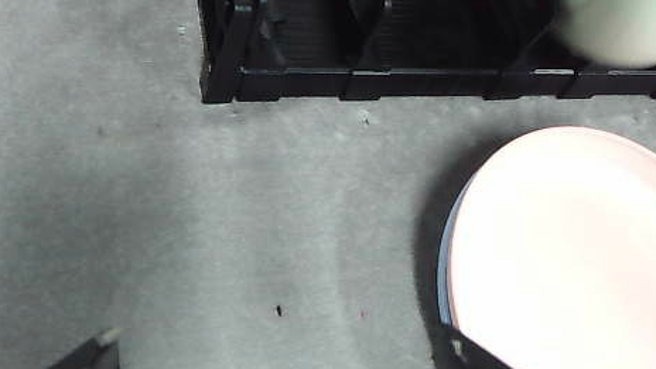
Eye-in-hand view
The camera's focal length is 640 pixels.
**Question:** Looking at this frame, how far are the fingertips from the rack at (282,38) in millimeters? No need to be exact. Leave out the unit.
**Answer:** 261

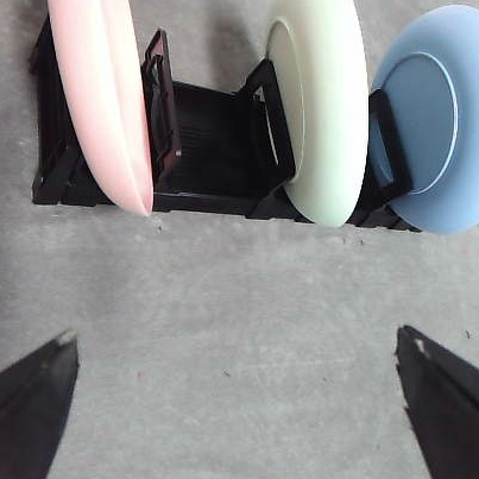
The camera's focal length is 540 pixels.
**Question:** Looking at this frame, how far are the fingertips from the rack at (207,144) in millimeters? No need to be exact. Leave out the unit.
**Answer:** 355

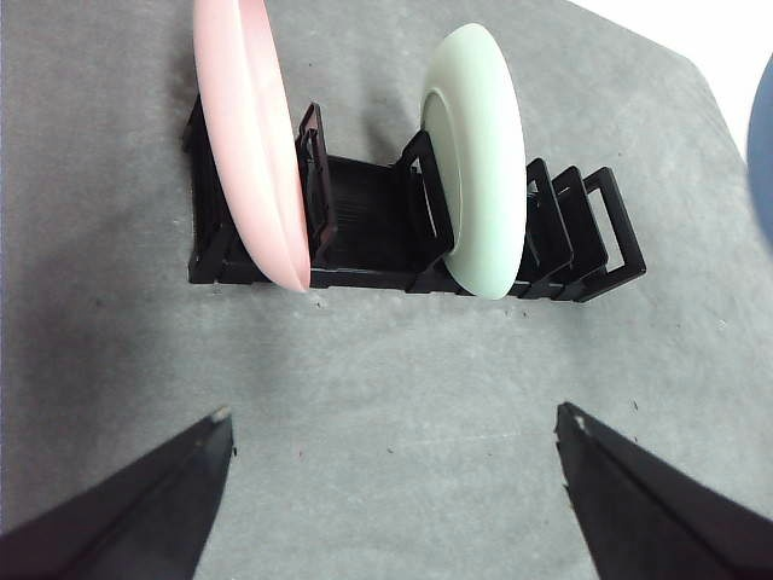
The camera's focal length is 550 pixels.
**Question:** Looking at this frame, how far are the fingertips from the rack at (364,231) in millimeters? No need to be exact. Leave out the unit.
**Answer:** 346

